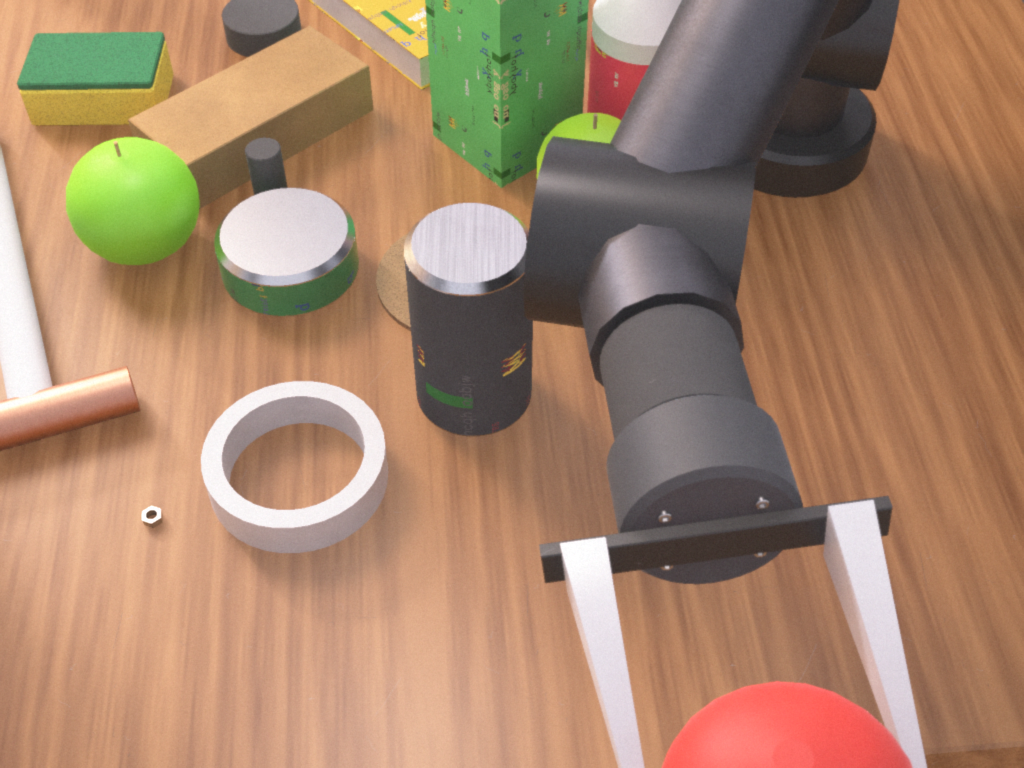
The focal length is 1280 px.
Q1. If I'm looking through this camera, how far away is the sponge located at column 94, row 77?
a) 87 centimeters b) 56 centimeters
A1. a

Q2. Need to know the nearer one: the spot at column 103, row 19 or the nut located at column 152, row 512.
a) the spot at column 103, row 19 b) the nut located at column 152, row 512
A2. b

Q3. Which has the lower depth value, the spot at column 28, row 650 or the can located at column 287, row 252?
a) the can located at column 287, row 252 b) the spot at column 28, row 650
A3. b

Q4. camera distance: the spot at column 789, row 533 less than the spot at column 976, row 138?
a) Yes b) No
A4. a

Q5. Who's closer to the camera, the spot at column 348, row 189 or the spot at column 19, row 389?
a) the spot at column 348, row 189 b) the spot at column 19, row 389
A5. b

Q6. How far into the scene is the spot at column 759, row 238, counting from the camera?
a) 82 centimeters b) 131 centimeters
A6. a

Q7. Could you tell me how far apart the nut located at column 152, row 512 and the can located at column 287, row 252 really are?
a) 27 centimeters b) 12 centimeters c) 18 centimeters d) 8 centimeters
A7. c

